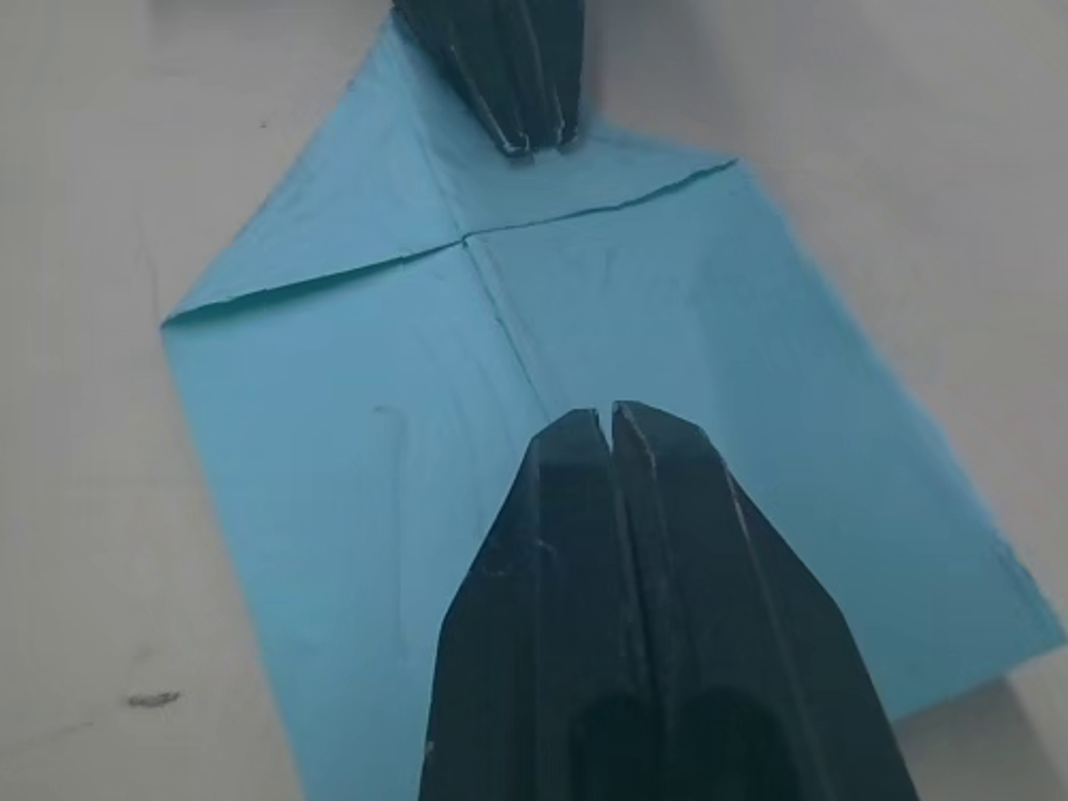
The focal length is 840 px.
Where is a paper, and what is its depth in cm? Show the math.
Position in the image: (433, 295)
Opposite edges: (217, 505), (840, 307)
Size in the image = √((840 − 217)² + (505 − 307)²) = 654 px
True size ≈ 8.8 cm
Depth = focal length × true size / size in the image = 840 × 8.8 / 654 = 11.3 cm
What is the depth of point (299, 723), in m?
0.087
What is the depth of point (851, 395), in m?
0.113
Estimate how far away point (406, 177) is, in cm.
12.3
